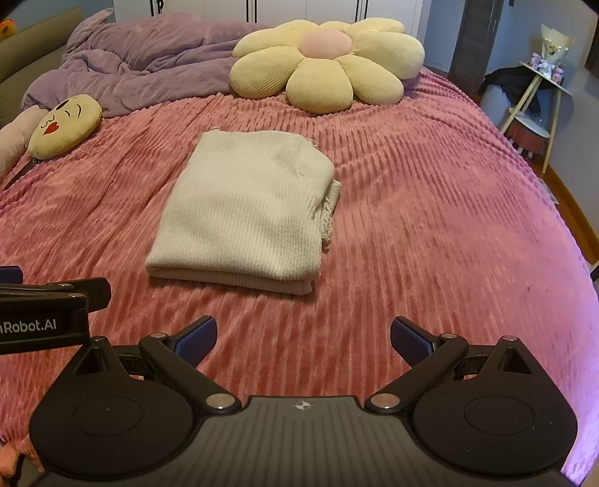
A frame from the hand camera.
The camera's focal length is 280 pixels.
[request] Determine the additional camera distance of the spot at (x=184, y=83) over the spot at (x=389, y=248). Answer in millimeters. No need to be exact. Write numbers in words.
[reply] two hundred eighty-nine millimetres
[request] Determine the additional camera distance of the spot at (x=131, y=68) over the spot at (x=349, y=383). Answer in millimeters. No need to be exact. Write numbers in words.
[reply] five hundred five millimetres
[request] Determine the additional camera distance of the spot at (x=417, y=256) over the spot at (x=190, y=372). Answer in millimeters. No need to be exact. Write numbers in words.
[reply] two hundred fifty-three millimetres
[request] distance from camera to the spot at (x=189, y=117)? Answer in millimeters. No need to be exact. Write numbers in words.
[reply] five hundred forty-four millimetres
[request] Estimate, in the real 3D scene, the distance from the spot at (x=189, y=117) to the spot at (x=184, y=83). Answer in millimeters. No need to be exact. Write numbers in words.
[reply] one hundred ninety-one millimetres
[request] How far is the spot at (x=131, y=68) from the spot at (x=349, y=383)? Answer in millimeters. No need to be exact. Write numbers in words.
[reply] one thousand one hundred seventy-eight millimetres
